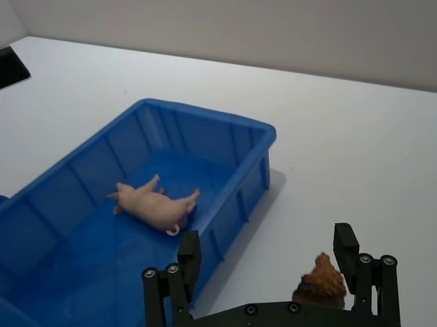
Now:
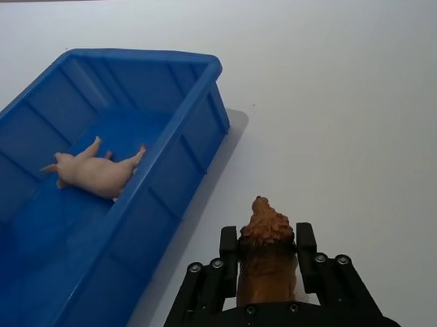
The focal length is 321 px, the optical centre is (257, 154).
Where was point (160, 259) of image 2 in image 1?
[201, 292]
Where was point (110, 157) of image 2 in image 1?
[164, 194]
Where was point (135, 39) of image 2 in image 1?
[189, 92]
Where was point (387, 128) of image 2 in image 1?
[407, 207]
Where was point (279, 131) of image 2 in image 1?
[312, 194]
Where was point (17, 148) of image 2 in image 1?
[89, 173]
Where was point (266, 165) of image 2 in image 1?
[299, 223]
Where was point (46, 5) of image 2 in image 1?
[112, 49]
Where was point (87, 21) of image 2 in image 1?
[147, 69]
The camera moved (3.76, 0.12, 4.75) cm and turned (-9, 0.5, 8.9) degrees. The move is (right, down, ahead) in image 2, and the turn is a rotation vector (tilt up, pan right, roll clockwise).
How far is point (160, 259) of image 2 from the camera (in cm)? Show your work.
Same point in image 1: (201, 292)
Lens distortion: small
Corrected for the turn = (201, 292) rotated by (9, -0.5, -8.9) degrees = (218, 243)
Disparity in x = 218 - 160 = 58 px
Pixels from centre = 218 - 257 = -39 px
Depth = (focal length × move right - pixels from centre × move ahead) / disparity = (321 × 3.76 - (-39) × 4.75) / 58 = (1206.96 - (-185.25)) / 58 = 1392.21 / 58 = 24.0 cm
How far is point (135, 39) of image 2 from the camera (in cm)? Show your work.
Same point in image 1: (189, 92)
Lens distortion: small
Corrected for the turn = (189, 92) rotated by (9, -0.5, -8.9) degrees = (170, 50)
Disparity in x = 170 - 135 = 35 px
Pixels from centre = 170 - 257 = -87 px
Depth = (focal length × move right - pixels from centre × move ahead) / disparity = (321 × 3.76 - (-87) × 4.75) / 35 = (1206.96 - (-413.25)) / 35 = 1620.21 / 35 = 46.3 cm
